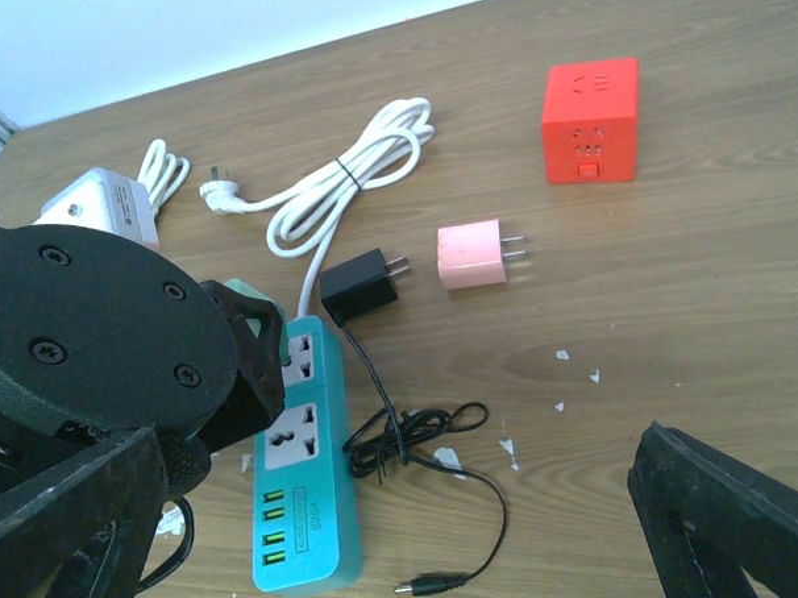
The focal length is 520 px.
If the image is read out row by row starting from the top, is the pink adapter reached after the teal power strip?
Options: yes | no
no
For someone standing behind the camera and facing the same way, is the red cube near (589,117) to their left or right of the plug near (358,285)?
Options: left | right
right
Would the red cube near (589,117) be in the half of this photo touching the neighbouring image if the neighbour went on the left?
Options: yes | no
no
Sweeping right in the camera image, does the gripper travel away from or toward the pink adapter?
Options: toward | away from
toward
Which edge of the image, left or right, should be trimmed inward to remove the teal power strip while keeping the pink adapter?
Options: left | right
left
